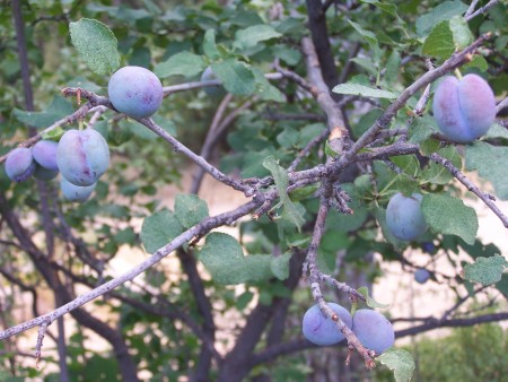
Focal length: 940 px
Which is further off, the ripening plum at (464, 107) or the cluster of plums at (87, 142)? The cluster of plums, it's more distant.
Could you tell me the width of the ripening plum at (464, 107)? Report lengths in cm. 3.2 centimeters, roughly.
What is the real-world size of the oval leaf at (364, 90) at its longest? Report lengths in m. Estimated 0.035 meters.
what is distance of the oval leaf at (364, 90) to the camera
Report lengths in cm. I'd estimate 52.1 centimeters.
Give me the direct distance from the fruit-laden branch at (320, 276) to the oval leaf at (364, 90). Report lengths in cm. approx 10.8 centimeters
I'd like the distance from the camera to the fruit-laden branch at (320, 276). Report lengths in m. 0.538 meters from the camera.
